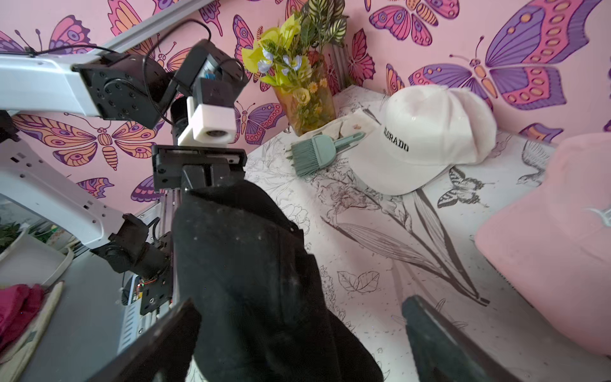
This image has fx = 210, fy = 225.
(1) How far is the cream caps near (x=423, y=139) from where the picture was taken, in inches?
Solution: It's about 14.4in away.
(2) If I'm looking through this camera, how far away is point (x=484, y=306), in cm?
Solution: 26.6cm or so.
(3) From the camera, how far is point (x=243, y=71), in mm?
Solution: 272mm, roughly.
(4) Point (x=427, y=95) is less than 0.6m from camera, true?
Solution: Yes.
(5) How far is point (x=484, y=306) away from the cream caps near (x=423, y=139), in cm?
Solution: Around 23.8cm, point to point.
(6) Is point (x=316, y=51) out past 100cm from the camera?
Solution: No.
